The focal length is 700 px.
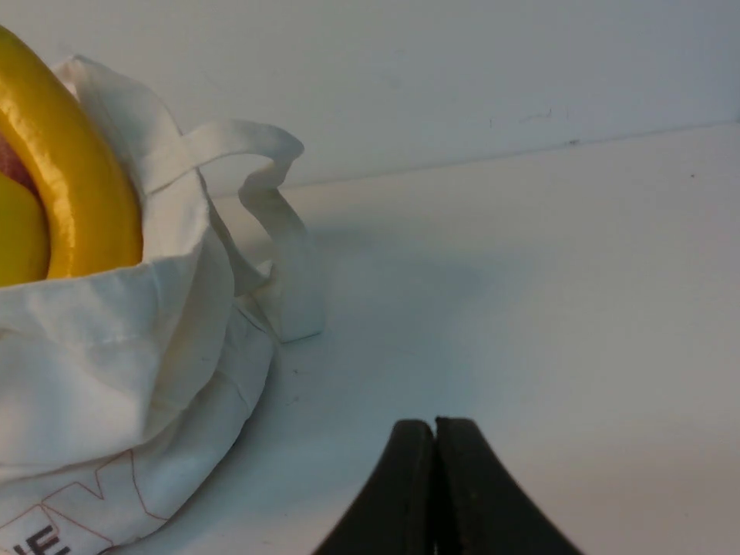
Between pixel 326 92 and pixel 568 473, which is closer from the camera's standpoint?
pixel 568 473

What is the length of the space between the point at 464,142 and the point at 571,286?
0.205m

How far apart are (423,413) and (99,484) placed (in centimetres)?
14.6

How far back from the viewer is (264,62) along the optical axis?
0.533 m

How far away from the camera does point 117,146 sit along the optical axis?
12.58 inches

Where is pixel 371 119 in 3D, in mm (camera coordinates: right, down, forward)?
(1, -127, 561)

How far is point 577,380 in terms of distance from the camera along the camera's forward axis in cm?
34.3

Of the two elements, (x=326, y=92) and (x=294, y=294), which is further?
(x=326, y=92)

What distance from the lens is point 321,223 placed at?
0.511 meters

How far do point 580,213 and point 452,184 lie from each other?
0.346 feet

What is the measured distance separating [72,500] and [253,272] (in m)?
0.169

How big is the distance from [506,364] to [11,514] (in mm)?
227

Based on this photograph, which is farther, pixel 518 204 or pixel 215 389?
pixel 518 204

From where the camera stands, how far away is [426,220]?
1.634 feet

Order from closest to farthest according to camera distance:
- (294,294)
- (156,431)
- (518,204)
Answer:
(156,431) < (294,294) < (518,204)

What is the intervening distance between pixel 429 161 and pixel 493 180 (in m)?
0.070

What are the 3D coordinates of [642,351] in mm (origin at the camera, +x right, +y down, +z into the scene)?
(140, 38, 355)

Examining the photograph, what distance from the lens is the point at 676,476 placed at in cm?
9.8

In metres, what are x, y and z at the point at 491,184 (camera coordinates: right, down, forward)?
(0.093, -0.071, 0.531)

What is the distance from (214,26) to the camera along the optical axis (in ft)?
1.698

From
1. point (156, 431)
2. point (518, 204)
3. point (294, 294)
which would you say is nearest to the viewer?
point (156, 431)

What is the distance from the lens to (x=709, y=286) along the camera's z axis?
0.394 m

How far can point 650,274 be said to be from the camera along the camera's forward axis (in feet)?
1.347
